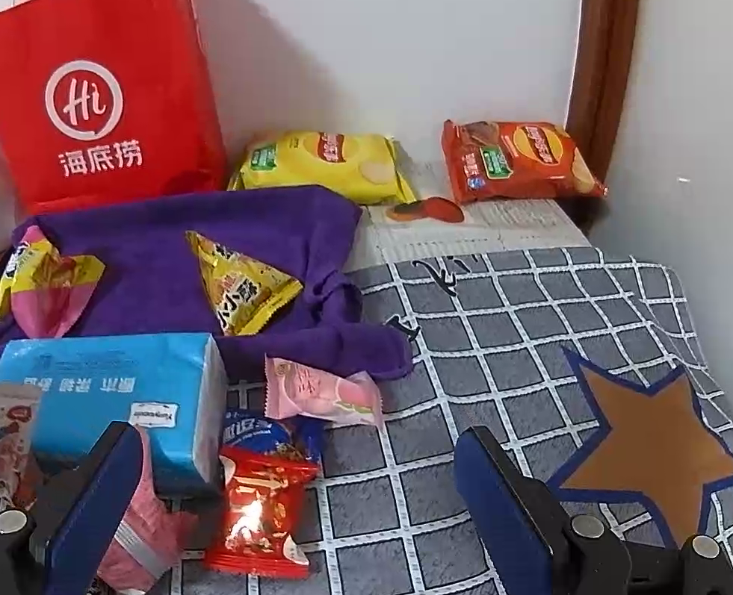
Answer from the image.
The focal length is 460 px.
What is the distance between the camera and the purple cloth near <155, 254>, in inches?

15.9 in

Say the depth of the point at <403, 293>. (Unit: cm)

36.2 cm

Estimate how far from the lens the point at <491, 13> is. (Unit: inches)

17.9 in

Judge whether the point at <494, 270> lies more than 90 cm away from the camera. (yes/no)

no

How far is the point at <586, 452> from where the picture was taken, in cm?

26.0 cm

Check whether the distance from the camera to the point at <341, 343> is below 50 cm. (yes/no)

yes

